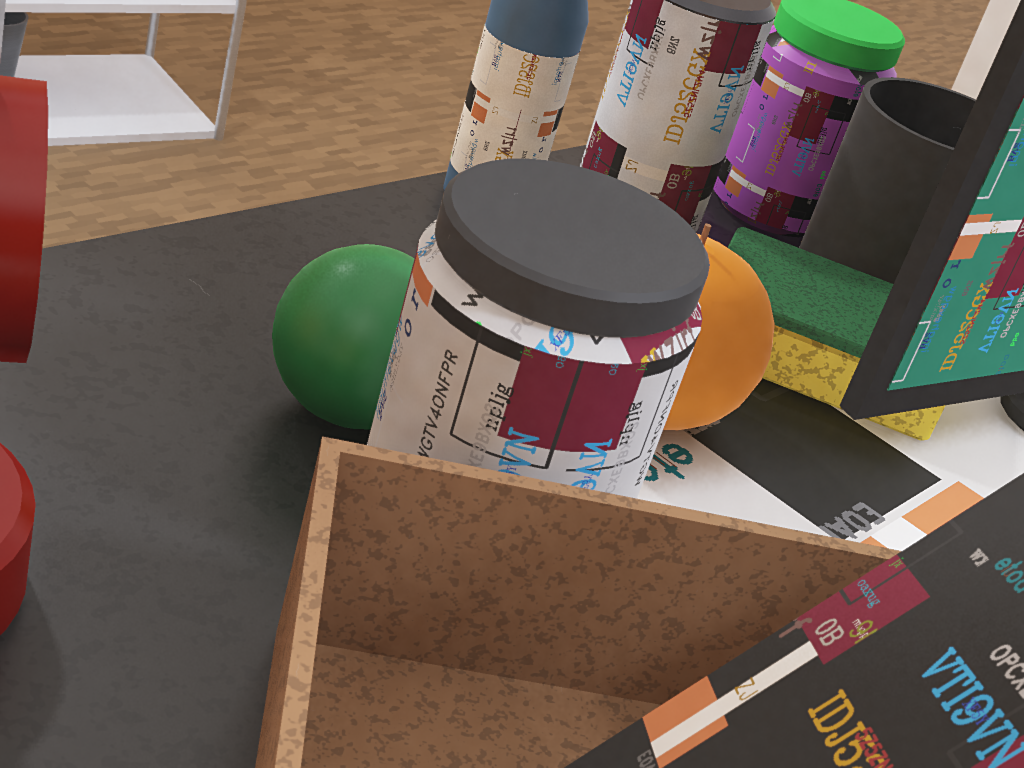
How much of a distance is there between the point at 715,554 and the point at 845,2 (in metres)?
0.44

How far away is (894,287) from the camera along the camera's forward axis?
0.49 m

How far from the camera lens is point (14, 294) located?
1.220ft

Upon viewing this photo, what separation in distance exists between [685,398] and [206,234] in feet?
0.72

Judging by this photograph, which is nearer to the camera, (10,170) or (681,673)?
(10,170)

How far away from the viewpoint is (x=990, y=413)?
71.0cm

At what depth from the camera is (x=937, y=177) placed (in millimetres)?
698

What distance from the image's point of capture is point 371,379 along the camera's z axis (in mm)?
539

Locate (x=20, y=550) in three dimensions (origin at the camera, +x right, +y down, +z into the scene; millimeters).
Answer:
(-137, 46, 438)

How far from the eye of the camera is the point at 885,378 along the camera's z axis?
508 mm

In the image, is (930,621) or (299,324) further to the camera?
(299,324)

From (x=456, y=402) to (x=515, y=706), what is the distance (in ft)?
0.32

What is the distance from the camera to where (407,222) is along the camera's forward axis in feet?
2.37

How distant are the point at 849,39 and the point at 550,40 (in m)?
0.16

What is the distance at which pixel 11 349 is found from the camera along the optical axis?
38.8 cm

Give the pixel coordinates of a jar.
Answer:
[544,327]

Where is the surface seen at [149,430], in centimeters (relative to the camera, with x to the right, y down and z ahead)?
(-12.6, 1.6, 54.7)

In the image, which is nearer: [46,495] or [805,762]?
[805,762]
